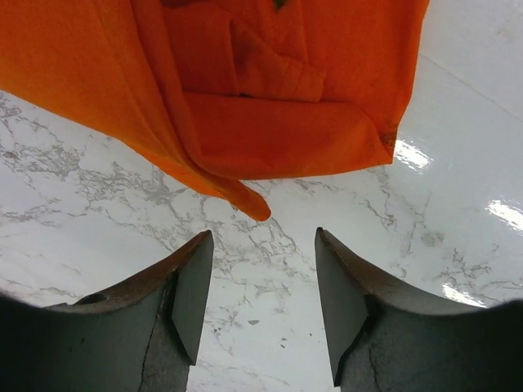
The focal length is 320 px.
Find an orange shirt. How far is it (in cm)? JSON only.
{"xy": [261, 122], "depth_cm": 14.1}
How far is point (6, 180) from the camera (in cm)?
23.8
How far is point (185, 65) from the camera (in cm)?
13.8
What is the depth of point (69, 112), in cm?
13.2
